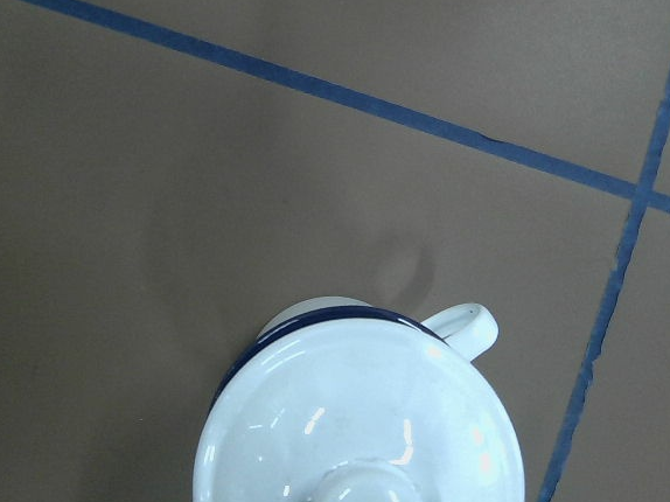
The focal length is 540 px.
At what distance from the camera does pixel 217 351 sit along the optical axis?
0.302m

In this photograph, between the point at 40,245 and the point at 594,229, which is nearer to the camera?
the point at 40,245

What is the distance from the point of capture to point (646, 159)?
316 millimetres

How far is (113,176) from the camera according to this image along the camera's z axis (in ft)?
0.973

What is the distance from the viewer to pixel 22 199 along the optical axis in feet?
0.963

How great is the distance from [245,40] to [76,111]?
0.100 meters

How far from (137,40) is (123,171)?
72 millimetres

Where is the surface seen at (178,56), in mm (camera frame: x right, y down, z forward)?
(-86, -107, 298)

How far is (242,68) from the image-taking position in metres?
0.300

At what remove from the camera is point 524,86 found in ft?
1.016

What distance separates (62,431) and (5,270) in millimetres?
94

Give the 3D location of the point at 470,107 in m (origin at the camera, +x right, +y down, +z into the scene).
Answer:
(0.077, -0.081, 0.308)

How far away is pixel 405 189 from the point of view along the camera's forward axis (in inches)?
12.10

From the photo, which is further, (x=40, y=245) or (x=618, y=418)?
(x=618, y=418)

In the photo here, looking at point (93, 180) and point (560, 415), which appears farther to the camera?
point (560, 415)

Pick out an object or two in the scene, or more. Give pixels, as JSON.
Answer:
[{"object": "white round lid", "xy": [360, 436]}]

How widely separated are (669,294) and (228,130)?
0.894 ft

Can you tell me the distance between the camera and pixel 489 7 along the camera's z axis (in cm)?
30.7
